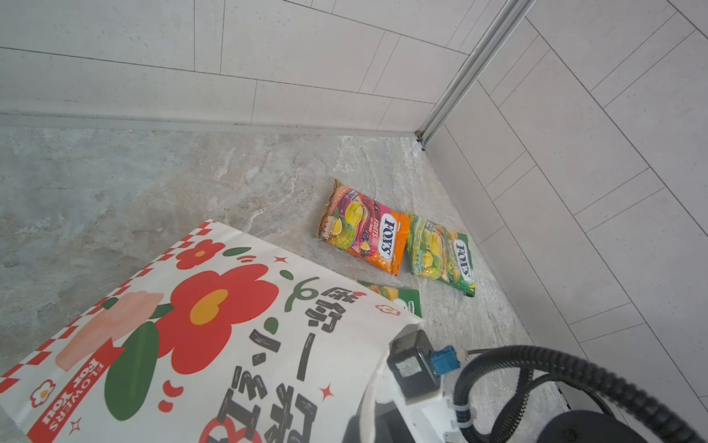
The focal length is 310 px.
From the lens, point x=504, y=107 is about 0.701 meters away.
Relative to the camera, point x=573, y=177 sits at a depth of 0.593 meters.
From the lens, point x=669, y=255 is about 0.482 meters away.
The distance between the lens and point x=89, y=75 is 0.465 meters.
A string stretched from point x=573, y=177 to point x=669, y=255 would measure 0.194 meters.
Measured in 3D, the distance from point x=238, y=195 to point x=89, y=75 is 0.243 meters.
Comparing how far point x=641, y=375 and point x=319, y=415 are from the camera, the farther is point x=641, y=375.
